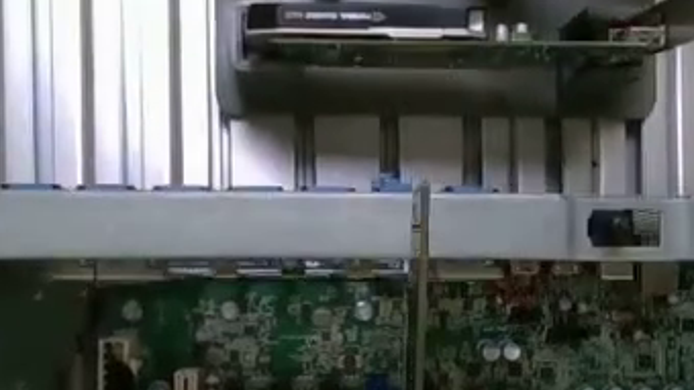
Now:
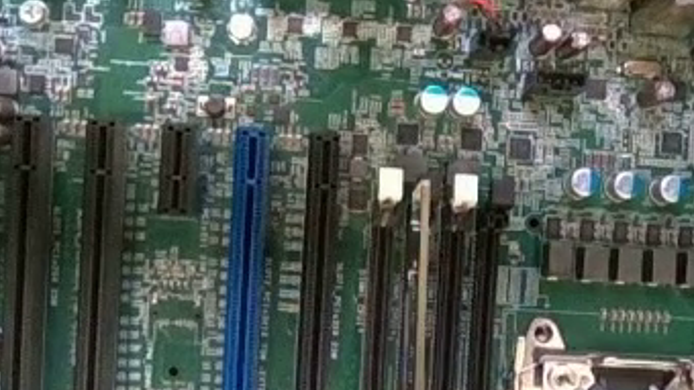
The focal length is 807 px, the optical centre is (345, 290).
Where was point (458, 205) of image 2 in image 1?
out of view
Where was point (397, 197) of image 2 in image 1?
out of view
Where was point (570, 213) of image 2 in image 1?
out of view
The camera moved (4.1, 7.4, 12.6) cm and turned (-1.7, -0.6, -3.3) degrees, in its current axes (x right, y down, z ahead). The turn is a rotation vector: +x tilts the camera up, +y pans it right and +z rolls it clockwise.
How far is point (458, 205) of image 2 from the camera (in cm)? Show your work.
Same point in image 1: out of view, so can't triangulate
Estimated depth ~ 21.9 cm
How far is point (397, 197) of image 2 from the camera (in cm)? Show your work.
Same point in image 1: out of view, so can't triangulate
Estimated depth ~ 21.7 cm
